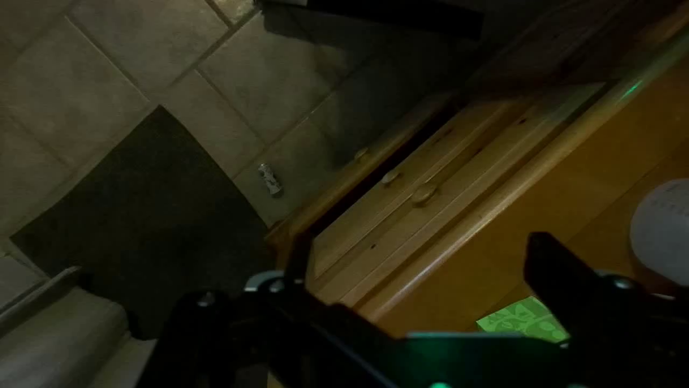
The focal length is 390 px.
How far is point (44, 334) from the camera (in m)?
1.134
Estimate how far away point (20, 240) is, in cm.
120.0
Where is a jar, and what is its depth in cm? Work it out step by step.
Position in the image: (665, 232)
Edge pixels: (659, 185), (659, 274)
Apparent span = 274 - 185 = 89 px
True span ~ 9.3 cm
Distance = focal length * true span / apparent span = 390 * 9.3 / 89 = 40.8 cm
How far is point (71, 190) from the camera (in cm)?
118.0
